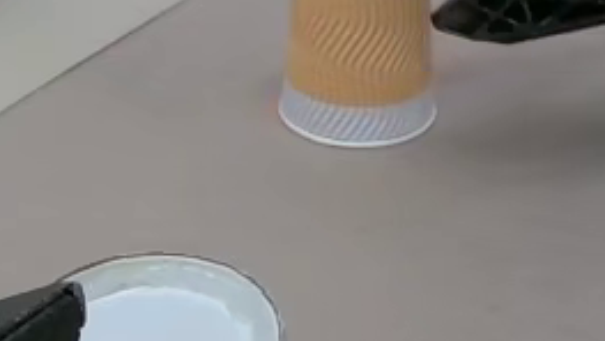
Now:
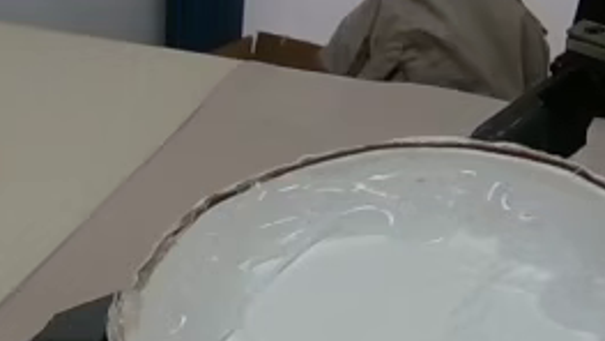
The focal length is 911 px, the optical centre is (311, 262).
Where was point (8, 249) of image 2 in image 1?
[117, 16]
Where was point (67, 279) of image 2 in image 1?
[163, 39]
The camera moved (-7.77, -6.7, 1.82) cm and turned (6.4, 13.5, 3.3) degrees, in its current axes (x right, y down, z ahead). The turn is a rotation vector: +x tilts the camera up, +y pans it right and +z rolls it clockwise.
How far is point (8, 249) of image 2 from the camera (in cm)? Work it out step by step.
Same point in image 1: (117, 16)
Lens distortion: small
Corrected for the turn = (117, 16) rotated by (-6.4, -13.5, -3.3) degrees = (-128, 125)
Parallax in x = -128 - 8 = -136 px
Pixels from centre = -128 - 311 = -439 px
Depth = (focal length * move right - pixels from centre * move ahead) / parallax = (911 * (-7.77) - (-439) * 1.82) / (-136) = (-7078.47 - (-798.98)) / (-136) = -6279.49 / (-136) = 46.2 cm
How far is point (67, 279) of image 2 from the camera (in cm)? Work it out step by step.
Same point in image 1: (163, 39)
Lens distortion: small
Corrected for the turn = (163, 39) rotated by (-6.4, -13.5, -3.3) degrees = (-76, 149)
Parallax in x = -76 - 67 = -143 px
Pixels from centre = -76 - 311 = -387 px
Depth = (focal length * move right - pixels from centre * move ahead) / parallax = (911 * (-7.77) - (-387) * 1.82) / (-143) = (-7078.47 - (-704.34)) / (-143) = -6374.13 / (-143) = 44.6 cm
